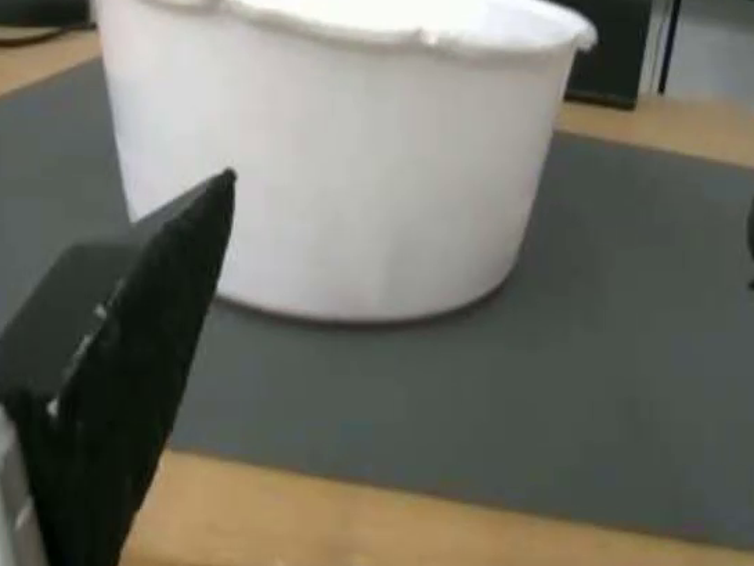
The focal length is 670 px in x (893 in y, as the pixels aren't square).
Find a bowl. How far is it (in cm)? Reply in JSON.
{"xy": [334, 141], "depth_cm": 24.2}
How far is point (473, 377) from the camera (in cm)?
26.8
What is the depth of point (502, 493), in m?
0.221
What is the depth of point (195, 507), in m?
0.198
